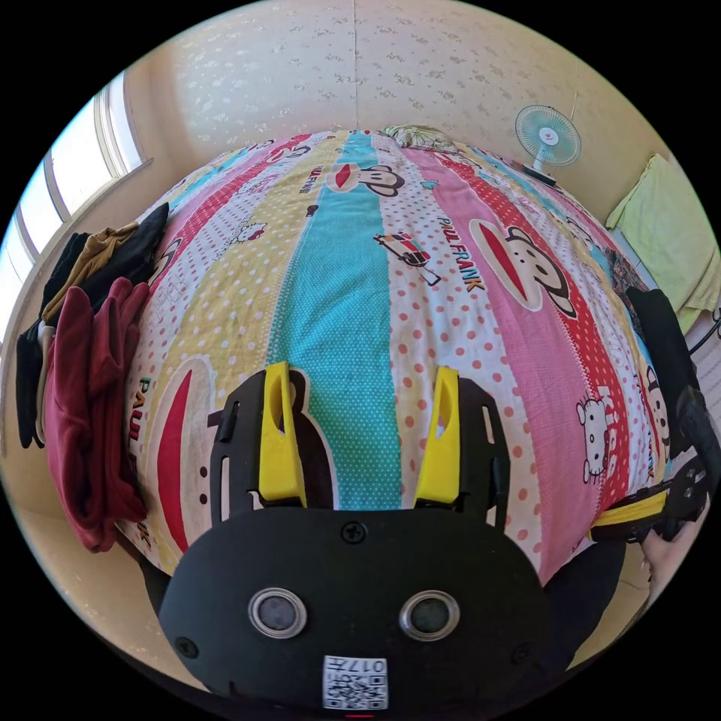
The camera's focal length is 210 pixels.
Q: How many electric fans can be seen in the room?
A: There is one electric fan in the room.
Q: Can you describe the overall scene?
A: A black gripper with yellow fingers is held over a bed with a colorful cartoon cover in a bright room. Clothes are draped over the left and right edges of the bed, and a window lets in light on the left. A small fan stands near the far wall.
Q: Which is farther from the spot the photo was taken from, the surface at 492,196 or the surface at 236,371?
A: the surface at 492,196
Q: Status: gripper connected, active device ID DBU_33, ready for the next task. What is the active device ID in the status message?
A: The active device ID is DBU_33.
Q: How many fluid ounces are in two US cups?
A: 16 fluid ounces
Q: Please verify whether the lens is less than 10 cm from the bed at 360,270. Write 1 for yes and 0 for no.
A: 0
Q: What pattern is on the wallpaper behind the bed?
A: The wallpaper has a small, pale floral-looking pattern scattered over it.
Q: which one closer to camera, the surface at 402,529 or the surface at 330,375?
A: the surface at 402,529
Q: How far apart are the surface at 507,315 and the bed at 360,270 in real space, point to point, in centimetres?
A: 16.6 cm
